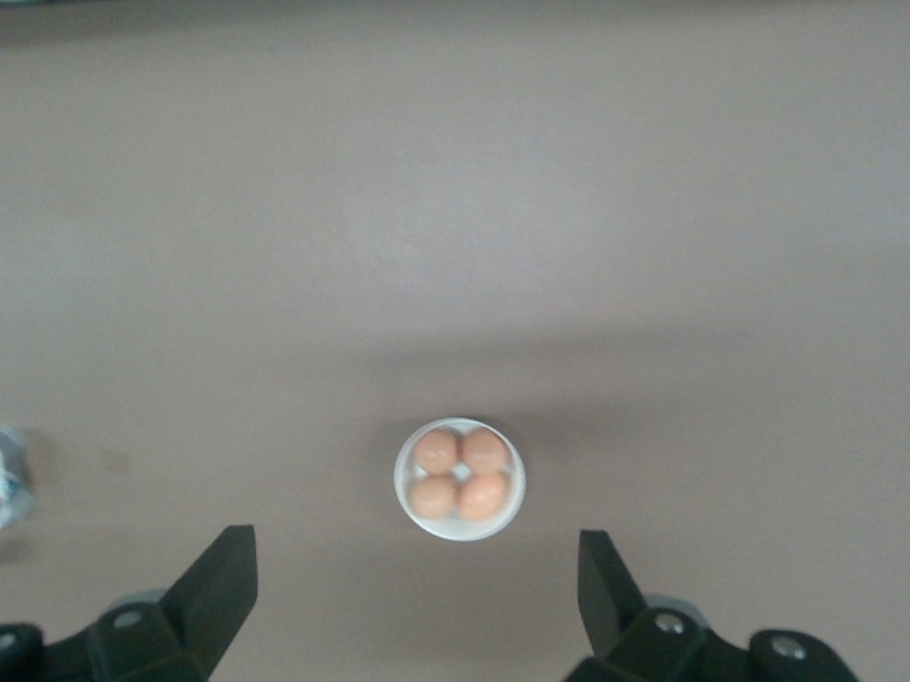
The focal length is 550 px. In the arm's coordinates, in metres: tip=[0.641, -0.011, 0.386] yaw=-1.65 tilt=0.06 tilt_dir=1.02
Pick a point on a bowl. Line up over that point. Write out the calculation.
Bowl: at (514, 496)
Going straight down, the gripper lands at: (464, 368)
Offset right in the image ≈ 0.047 m
Offset up in the image ≈ -0.118 m
Image right, in the arm's axes = (cos(yaw), sin(yaw)) = (cos(-1.65), sin(-1.65)) = (-0.079, -0.997)
Image up, in the arm's axes = (-sin(yaw), cos(yaw)) = (0.997, -0.079)
Move = offset right × image right + offset up × image up = 0.047 × (-0.079, -0.997) + (-0.118) × (0.997, -0.079) = (-0.121, -0.038) m
Goal = tip + move = (0.641, -0.011) + (-0.121, -0.038) = (0.520, -0.049) m
Distance to move = √((-0.121)² + (-0.038)²) = 0.127 m
Already lined up (within 0.02 m)? 0.127 ≥ 0.02, so no
